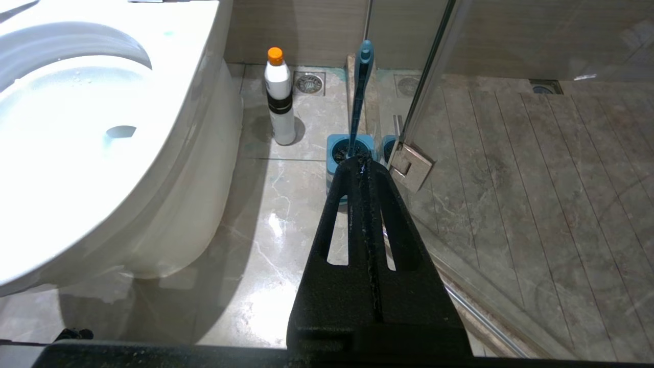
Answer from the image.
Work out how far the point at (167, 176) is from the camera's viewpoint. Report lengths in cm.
Approx. 44.6cm

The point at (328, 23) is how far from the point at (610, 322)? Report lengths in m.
Approx. 0.958m

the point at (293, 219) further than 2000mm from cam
No

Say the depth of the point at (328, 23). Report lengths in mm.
Approx. 903mm

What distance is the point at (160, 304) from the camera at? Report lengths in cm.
Approx. 69.1cm

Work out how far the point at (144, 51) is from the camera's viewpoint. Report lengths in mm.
Approx. 502mm

